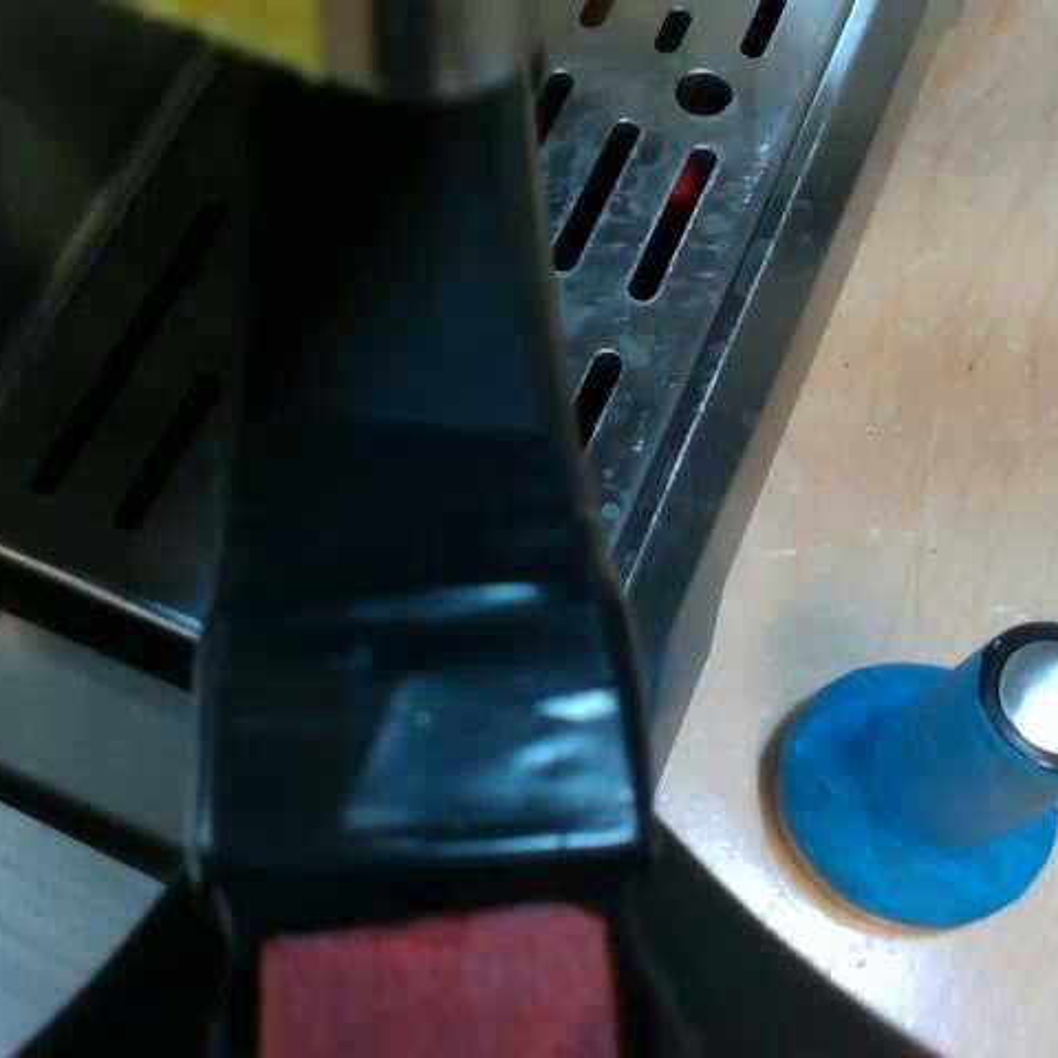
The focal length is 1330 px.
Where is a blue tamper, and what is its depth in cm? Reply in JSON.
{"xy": [924, 772], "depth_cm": 22.6}
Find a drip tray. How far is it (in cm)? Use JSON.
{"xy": [704, 199], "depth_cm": 25.7}
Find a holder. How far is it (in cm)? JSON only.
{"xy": [439, 34], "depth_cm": 10.4}
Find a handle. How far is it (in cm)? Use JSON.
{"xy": [417, 552], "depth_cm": 8.5}
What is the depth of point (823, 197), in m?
0.259
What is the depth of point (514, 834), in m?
0.077
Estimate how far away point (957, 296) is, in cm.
31.4
